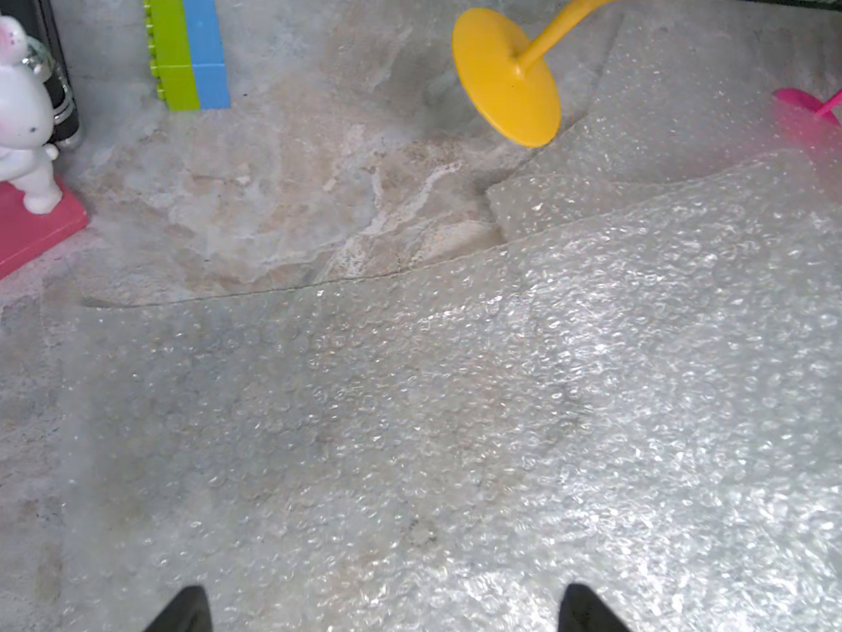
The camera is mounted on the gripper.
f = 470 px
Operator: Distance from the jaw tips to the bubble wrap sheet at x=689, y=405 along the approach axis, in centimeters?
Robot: 17.6
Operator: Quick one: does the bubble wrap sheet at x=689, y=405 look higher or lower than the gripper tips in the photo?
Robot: higher
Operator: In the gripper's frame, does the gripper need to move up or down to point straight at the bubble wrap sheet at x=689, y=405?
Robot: down
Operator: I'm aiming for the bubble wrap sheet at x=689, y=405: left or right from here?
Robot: right
